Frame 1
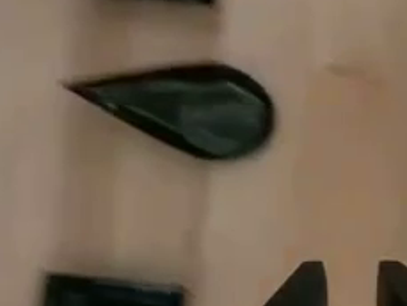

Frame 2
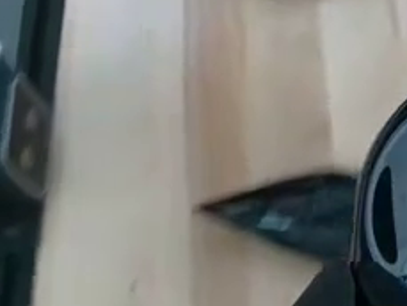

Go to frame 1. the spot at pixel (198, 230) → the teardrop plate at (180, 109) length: 5.8 centimetres
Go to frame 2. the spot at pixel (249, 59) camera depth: 31.6 centimetres
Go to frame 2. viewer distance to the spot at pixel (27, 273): 26.8 centimetres
